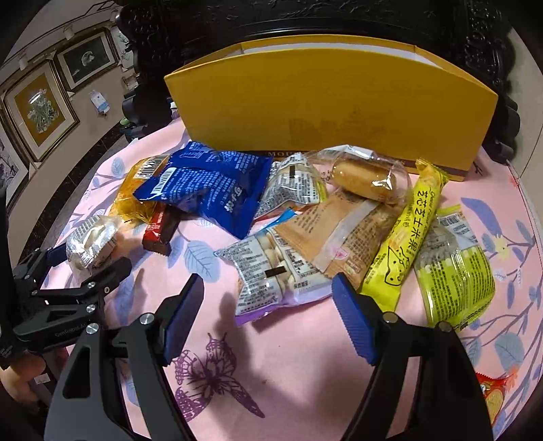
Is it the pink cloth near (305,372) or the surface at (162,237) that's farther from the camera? The surface at (162,237)
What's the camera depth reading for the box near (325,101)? 0.145 metres
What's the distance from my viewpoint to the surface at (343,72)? 0.119 metres
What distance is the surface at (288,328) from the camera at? 0.120 metres
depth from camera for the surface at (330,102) 0.145 metres
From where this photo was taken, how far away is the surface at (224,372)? 0.106 metres
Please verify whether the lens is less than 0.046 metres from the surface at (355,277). No
